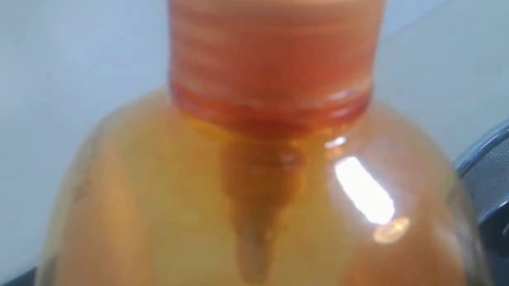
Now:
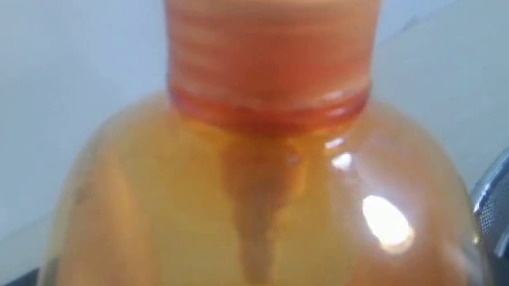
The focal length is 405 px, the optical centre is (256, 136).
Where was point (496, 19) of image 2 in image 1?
[437, 32]
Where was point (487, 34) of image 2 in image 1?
[430, 46]
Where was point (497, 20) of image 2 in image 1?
[438, 33]
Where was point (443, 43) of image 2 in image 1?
[389, 58]
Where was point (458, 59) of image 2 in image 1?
[404, 73]
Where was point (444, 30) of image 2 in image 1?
[390, 46]
